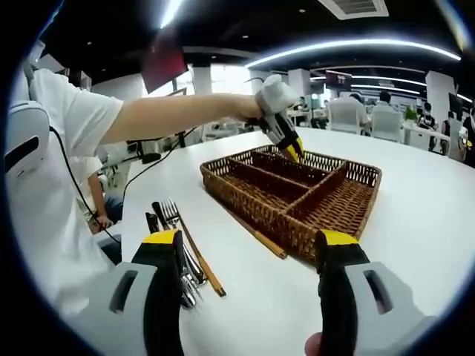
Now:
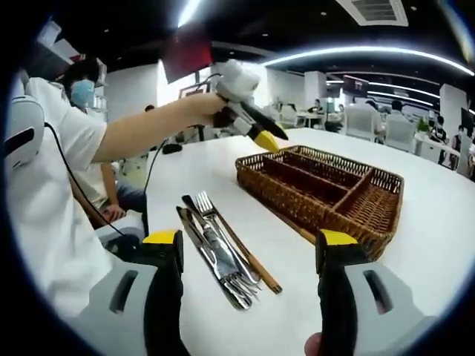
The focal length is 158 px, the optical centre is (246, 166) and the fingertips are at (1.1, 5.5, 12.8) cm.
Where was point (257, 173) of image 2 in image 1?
[216, 177]
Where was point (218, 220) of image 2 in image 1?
[179, 224]
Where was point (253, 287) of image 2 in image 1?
[199, 288]
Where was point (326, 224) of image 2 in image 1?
[278, 226]
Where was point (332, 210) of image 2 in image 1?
[282, 211]
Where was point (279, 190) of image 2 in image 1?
[234, 193]
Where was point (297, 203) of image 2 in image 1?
[250, 206]
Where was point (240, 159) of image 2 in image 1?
[205, 164]
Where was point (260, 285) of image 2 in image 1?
[205, 286]
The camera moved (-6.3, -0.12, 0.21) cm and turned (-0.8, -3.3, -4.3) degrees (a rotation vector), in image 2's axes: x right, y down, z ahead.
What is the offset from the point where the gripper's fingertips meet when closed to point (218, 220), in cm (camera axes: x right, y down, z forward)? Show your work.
In image 1: (179, 224)
Lens distortion: too large to triangulate
Depth by eye ≈ 24.9 cm
Right of the camera ≈ -4.7 cm
Down from the camera ≈ 9.0 cm
Offset = (right, down, depth) - fingertips = (-4.7, 9.0, 24.9) - (1.1, 5.5, 12.8) = (-5.8, 3.5, 12.1) cm
Would closing now pinch that exact spot? no
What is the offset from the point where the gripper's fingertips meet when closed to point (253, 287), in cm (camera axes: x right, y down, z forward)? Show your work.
In image 1: (199, 288)
Lens distortion: too large to triangulate
Depth by eye ≈ 13.4 cm
Right of the camera ≈ 0.8 cm
Down from the camera ≈ 13.2 cm
Offset = (right, down, depth) - fingertips = (0.8, 13.2, 13.4) - (1.1, 5.5, 12.8) = (-0.3, 7.7, 0.6) cm
Would closing now pinch that exact spot? no
